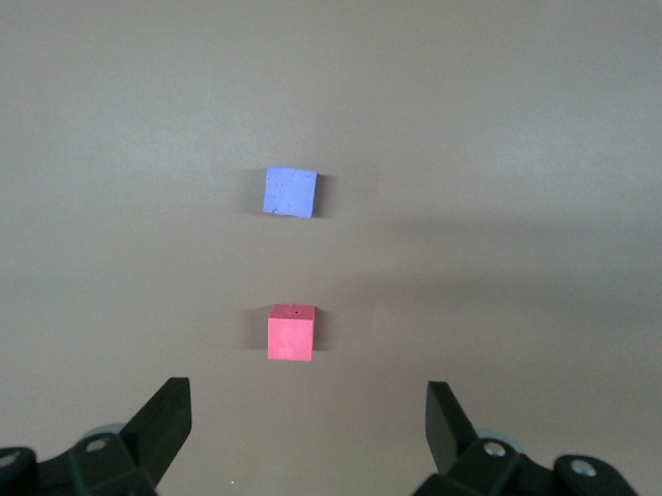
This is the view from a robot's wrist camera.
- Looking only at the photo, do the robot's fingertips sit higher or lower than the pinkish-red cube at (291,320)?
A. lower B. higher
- A
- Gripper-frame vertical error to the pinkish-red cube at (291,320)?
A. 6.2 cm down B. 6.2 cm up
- A
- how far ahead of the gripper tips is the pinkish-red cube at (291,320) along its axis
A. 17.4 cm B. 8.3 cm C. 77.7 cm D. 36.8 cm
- D
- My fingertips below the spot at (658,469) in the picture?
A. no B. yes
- A
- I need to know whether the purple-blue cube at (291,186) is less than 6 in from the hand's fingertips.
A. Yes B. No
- B
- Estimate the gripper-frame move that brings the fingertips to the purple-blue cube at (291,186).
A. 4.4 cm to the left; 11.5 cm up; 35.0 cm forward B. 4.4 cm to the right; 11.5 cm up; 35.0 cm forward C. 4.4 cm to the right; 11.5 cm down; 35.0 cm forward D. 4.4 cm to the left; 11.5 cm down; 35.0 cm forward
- A
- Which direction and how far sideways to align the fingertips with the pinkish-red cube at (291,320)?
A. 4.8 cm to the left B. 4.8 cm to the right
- A
